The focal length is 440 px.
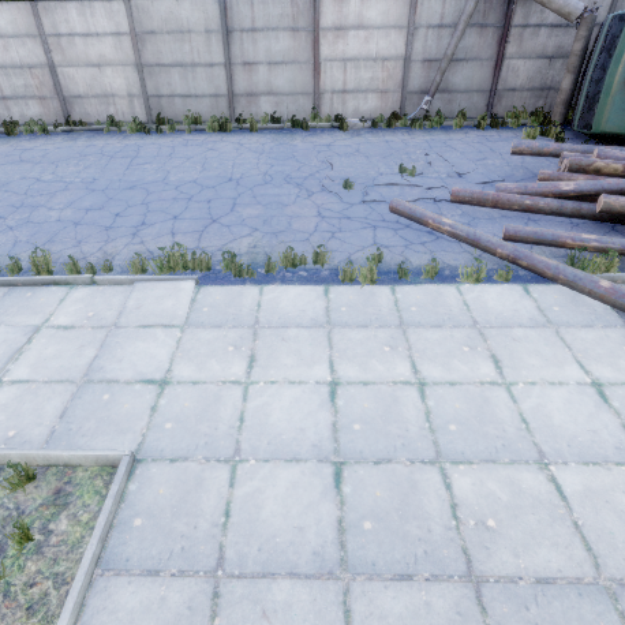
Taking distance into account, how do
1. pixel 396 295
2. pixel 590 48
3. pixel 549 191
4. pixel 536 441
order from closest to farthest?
pixel 536 441 → pixel 396 295 → pixel 549 191 → pixel 590 48

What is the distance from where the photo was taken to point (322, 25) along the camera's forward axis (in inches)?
501

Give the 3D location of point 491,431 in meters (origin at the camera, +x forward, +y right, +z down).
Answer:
(4.76, 1.84, 1.20)

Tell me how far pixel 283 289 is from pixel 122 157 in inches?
315

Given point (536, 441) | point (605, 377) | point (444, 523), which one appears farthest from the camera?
point (605, 377)

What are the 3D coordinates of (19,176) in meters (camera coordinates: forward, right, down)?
(10.52, -7.47, -3.49)

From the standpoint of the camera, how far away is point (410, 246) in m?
7.75

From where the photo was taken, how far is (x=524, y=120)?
1378cm

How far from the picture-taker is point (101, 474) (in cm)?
433

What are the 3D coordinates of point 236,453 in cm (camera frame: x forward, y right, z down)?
(452, -77, 138)

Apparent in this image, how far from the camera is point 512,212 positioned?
8.81 metres

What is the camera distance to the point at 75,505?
4.09 meters

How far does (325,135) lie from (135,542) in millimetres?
12043

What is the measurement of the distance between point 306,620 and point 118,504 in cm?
189

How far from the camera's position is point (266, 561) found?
3.77 meters

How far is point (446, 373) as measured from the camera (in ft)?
17.7

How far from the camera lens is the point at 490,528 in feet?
13.1

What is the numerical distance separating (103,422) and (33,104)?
567 inches

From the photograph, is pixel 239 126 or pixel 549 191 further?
pixel 239 126

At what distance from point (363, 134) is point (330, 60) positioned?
276 centimetres

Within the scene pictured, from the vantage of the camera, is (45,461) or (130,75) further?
(130,75)

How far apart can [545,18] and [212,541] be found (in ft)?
52.1

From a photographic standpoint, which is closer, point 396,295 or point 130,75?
point 396,295
